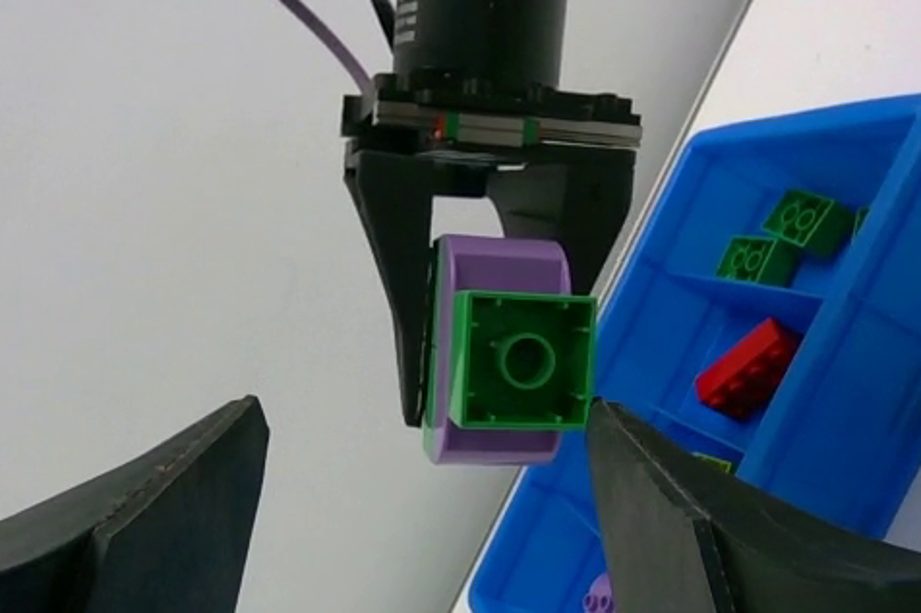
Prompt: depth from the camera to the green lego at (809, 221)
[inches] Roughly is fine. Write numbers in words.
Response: Eighteen inches.

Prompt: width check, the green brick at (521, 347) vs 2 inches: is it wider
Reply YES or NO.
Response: NO.

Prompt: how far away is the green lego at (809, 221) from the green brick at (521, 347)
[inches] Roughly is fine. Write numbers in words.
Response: Thirteen inches.

